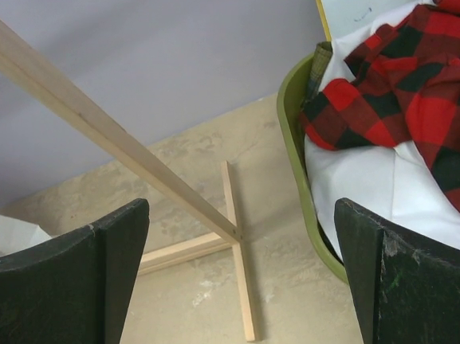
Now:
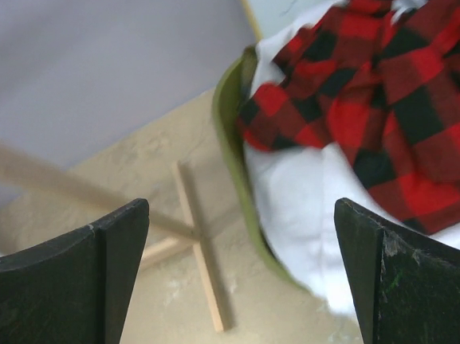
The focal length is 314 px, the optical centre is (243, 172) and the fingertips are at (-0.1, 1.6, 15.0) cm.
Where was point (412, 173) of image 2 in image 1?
out of view
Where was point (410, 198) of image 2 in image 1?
out of view
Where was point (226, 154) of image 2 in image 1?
[289, 143]
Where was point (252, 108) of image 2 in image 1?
[318, 104]
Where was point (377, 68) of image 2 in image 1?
out of view
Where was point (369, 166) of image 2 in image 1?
[452, 167]
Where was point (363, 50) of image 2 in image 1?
[451, 48]
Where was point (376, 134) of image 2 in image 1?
out of view
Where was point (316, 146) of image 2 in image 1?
[388, 144]
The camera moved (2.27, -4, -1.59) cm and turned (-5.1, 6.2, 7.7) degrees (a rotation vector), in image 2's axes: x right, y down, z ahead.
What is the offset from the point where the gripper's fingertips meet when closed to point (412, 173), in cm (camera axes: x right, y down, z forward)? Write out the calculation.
Same point in image 1: out of view, so can't triangulate
Depth: about 25.0 cm
Right of the camera = (x - centre x) * depth / focal length = (412 - 243) * 25.0 / 314 = 13.5 cm
Down from the camera = (y - centre y) * depth / focal length = (173 - 172) * 25.0 / 314 = 0.1 cm
From the fingertips = (right, down, depth) - fingertips = (13.5, 0.1, 25.0) - (-0.1, 1.6, 15.0) = (13.6, -1.5, 10.0) cm
Between the fingers? no
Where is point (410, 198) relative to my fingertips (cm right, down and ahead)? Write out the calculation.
Same point in image 1: out of view, so can't triangulate
Depth: about 24.9 cm
Right of the camera = (x - centre x) * depth / focal length = (410 - 243) * 24.9 / 314 = 13.2 cm
Down from the camera = (y - centre y) * depth / focal length = (198 - 172) * 24.9 / 314 = 2.1 cm
From the fingertips = (right, down, depth) - fingertips = (13.2, 2.1, 24.9) - (-0.1, 1.6, 15.0) = (13.3, 0.5, 9.9) cm
Between the fingers? no
